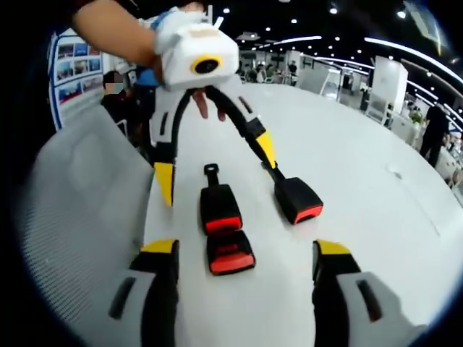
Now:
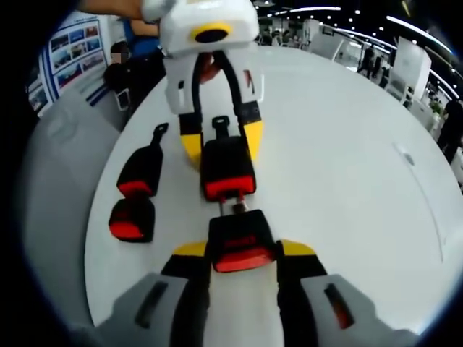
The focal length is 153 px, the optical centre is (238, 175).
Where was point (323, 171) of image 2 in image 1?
[348, 196]
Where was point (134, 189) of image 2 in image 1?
[225, 226]
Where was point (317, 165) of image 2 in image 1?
[344, 193]
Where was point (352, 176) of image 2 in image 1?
[365, 196]
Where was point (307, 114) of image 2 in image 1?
[325, 156]
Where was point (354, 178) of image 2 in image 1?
[366, 197]
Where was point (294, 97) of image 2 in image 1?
[311, 141]
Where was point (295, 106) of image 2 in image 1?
[315, 149]
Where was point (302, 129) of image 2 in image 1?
[326, 168]
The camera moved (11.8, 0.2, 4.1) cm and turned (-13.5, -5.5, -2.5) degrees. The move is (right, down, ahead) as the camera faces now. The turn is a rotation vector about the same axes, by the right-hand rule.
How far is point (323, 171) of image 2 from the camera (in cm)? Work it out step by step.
Match in image 1: (348, 196)
Lens distortion: too large to triangulate
Estimated depth ≈ 16.7 cm
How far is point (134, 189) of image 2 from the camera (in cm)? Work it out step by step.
Match in image 1: (225, 226)
Lens distortion: too large to triangulate
Estimated depth ≈ 14.4 cm
